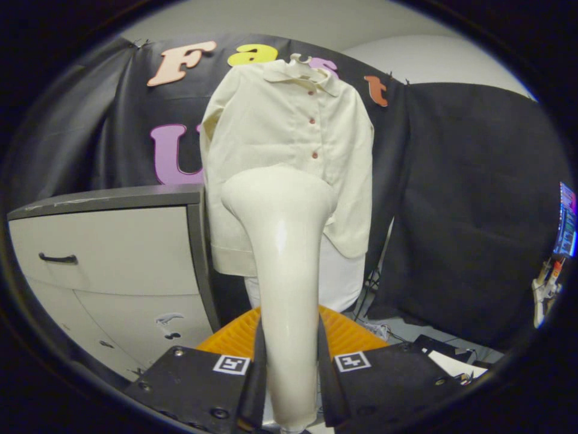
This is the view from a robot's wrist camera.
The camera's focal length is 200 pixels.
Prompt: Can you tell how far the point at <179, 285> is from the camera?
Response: ~23.7 cm

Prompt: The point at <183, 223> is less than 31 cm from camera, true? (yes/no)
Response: Yes

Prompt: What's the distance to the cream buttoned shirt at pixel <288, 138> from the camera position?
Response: ~39.6 cm

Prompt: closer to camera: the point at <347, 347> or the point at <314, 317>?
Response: The point at <347, 347>

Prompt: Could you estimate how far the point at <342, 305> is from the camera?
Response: ~49.5 cm

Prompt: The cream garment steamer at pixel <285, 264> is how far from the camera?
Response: ~10.9 cm

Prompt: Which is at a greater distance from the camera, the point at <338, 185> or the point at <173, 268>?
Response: The point at <338, 185>

